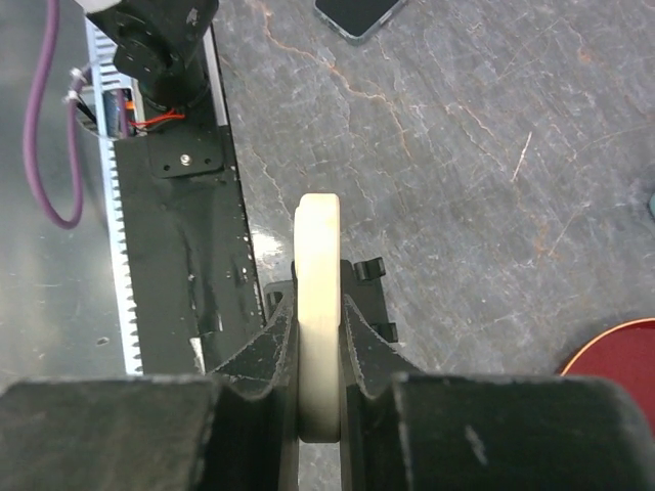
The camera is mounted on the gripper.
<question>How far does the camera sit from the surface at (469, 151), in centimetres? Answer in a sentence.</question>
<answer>The depth of the surface at (469, 151) is 44.2 centimetres.</answer>
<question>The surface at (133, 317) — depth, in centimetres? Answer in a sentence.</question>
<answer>The surface at (133, 317) appears at a camera distance of 36.7 centimetres.</answer>
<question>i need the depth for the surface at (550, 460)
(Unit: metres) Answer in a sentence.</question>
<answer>The surface at (550, 460) appears at a camera distance of 0.030 metres.</answer>
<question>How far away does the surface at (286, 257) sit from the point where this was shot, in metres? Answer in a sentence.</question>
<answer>The z-distance from the camera to the surface at (286, 257) is 0.396 metres.</answer>
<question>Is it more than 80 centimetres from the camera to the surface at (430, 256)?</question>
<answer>no</answer>
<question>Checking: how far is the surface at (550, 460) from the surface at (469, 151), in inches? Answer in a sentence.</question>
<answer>The surface at (550, 460) and the surface at (469, 151) are 17.8 inches apart.</answer>
